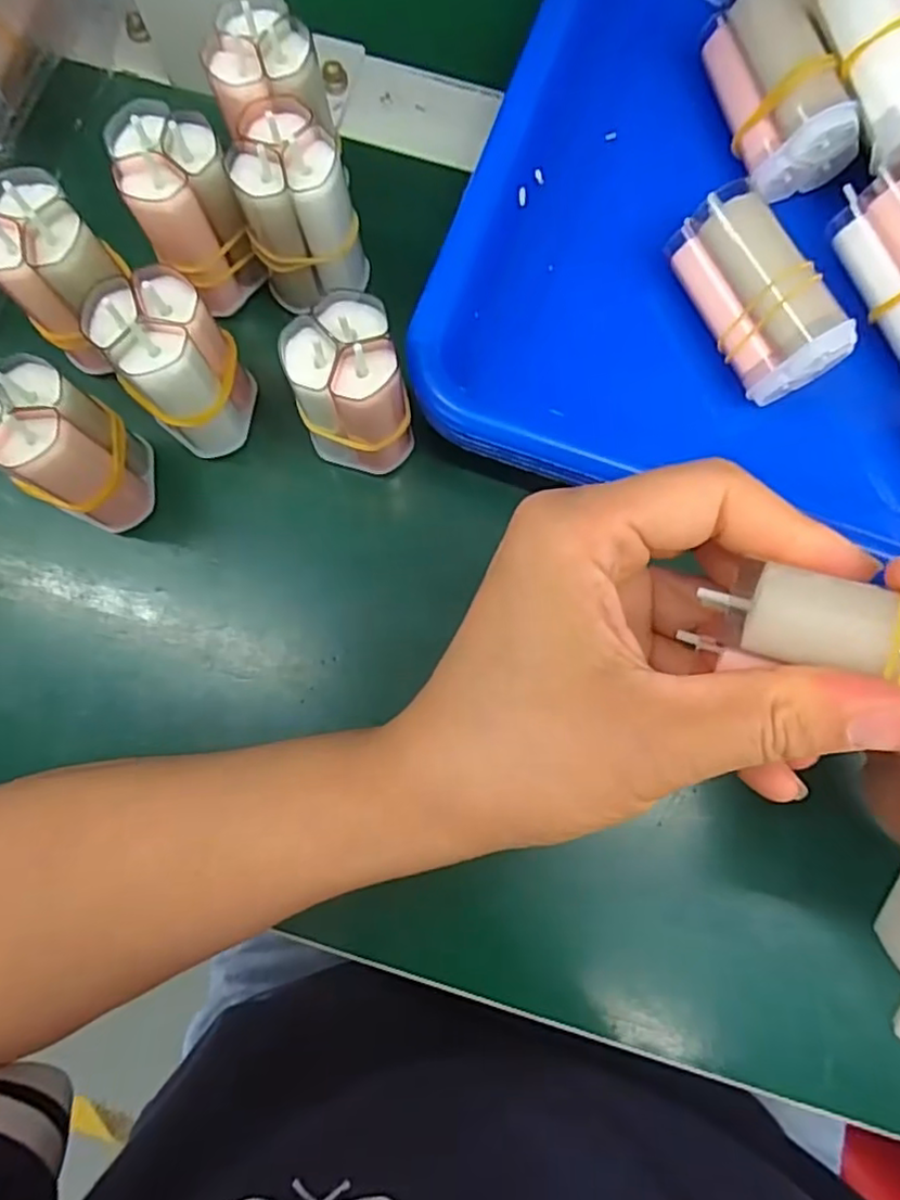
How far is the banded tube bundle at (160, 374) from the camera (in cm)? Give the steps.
Opposite edges: (106, 285), (239, 450)
Real size ≈ 6.9 cm
Size in pixels = √((239 - 106)² + (450 - 285)²) = 212 px
Focal length ≈ 700 px
Depth = focal length · real size / size in pixels = 700 · 6.9 / 212 = 22.8 cm
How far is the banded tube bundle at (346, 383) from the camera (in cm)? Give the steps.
Opposite edges: (334, 292), (384, 476)
Real size ≈ 6.2 cm
Size in pixels = √((384 - 334)² + (476 - 292)²) = 191 px
Depth = focal length · real size / size in pixels = 700 · 6.2 / 191 = 22.7 cm
